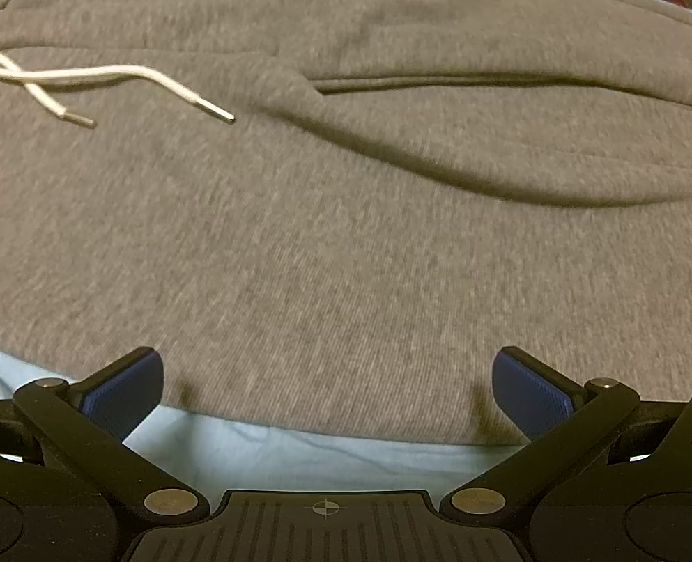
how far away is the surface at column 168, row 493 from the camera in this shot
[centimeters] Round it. Around 7cm.
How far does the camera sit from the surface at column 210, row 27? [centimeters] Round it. Maybe 29cm.
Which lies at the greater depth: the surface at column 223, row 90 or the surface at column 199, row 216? The surface at column 223, row 90 lies farther out.
